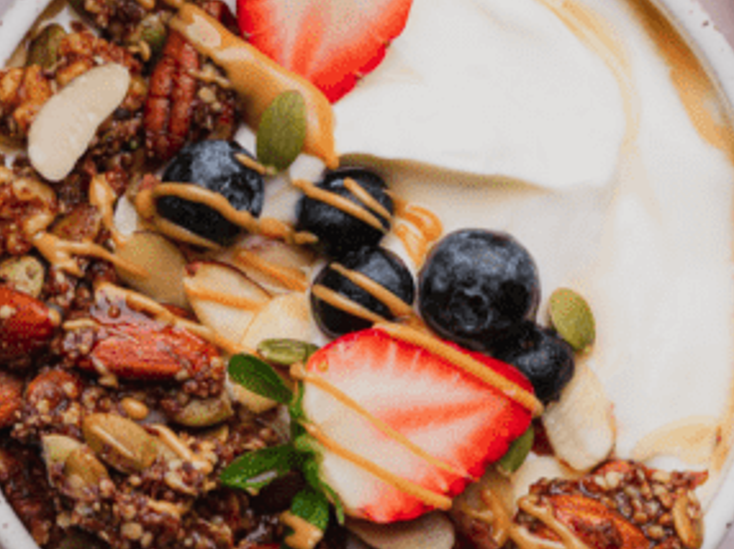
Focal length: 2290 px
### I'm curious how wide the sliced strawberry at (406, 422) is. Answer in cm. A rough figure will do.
3

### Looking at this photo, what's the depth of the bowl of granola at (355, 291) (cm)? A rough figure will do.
38

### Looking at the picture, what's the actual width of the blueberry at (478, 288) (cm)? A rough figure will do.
2

